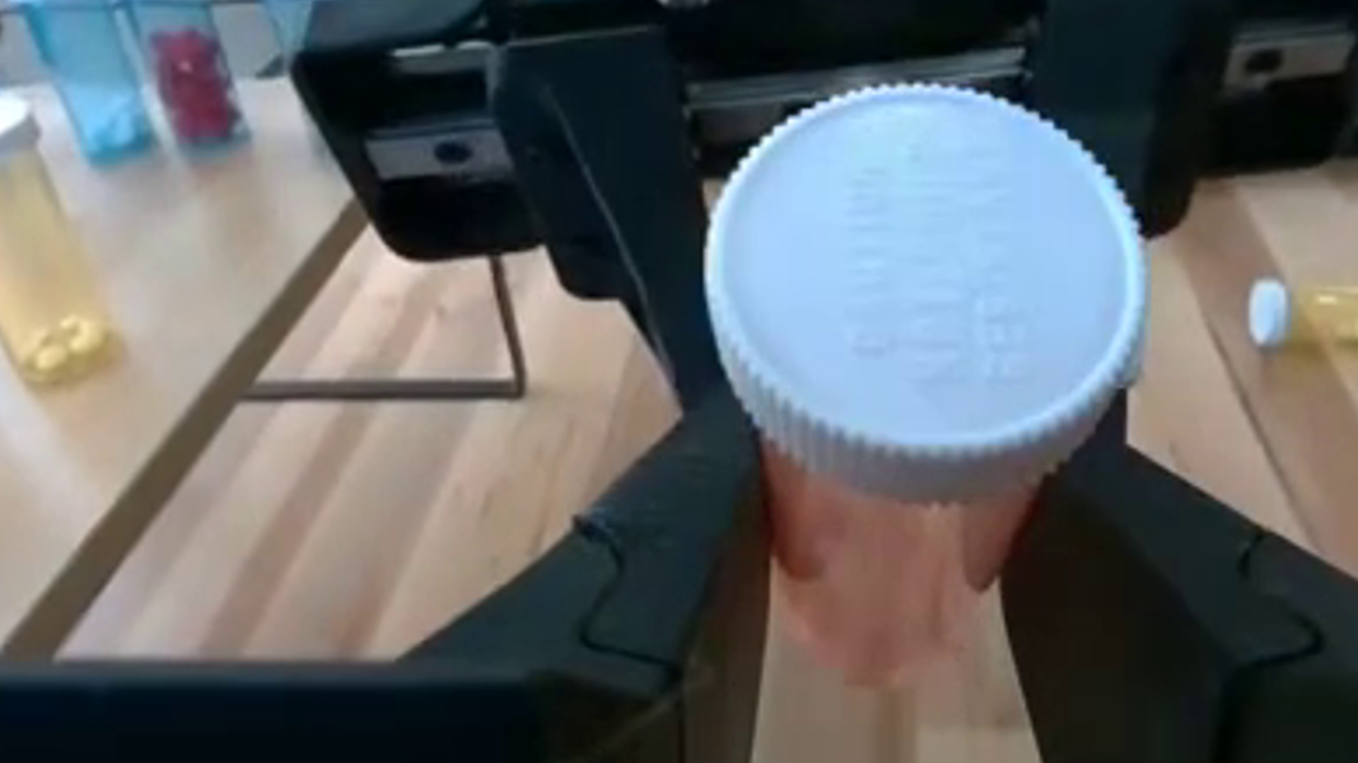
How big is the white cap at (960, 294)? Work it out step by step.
Physical span ~ 2.6 cm
Endpoints: (708, 294), (1146, 294)
Span in pixels = 1146 - 708 = 438 px
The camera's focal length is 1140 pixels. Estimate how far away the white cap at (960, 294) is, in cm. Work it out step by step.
Distance = focal length * physical span / span in pixels = 1140 * 2.6 / 438 = 6.8 cm
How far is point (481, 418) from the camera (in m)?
0.471
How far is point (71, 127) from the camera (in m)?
0.377
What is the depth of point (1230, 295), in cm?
50.9
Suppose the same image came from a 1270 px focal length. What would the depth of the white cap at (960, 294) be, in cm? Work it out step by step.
Distance = focal length * physical span / span in pixels = 1270 * 2.6 / 438 = 7.5 cm
